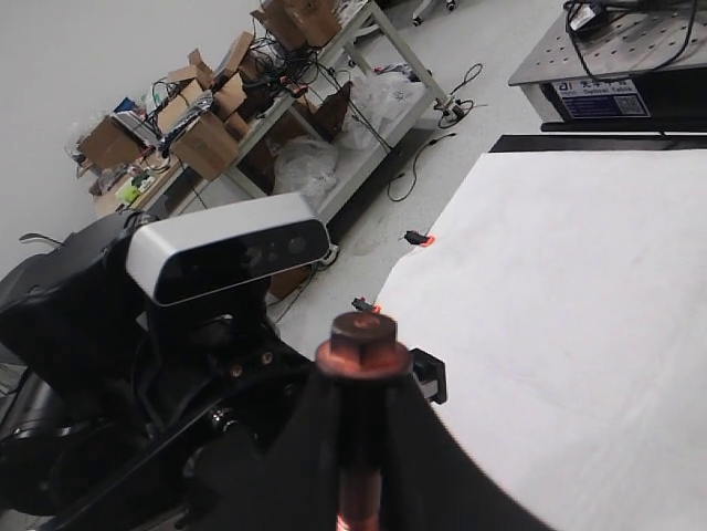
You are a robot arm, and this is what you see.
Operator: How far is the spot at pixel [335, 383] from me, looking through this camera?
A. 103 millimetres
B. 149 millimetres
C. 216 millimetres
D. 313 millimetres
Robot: A
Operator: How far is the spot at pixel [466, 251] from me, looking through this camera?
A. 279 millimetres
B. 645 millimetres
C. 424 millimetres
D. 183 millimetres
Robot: B
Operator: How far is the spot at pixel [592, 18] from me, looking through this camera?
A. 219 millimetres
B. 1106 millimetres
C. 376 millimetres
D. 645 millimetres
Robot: D
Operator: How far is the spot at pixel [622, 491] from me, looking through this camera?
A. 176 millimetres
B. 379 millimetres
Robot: B
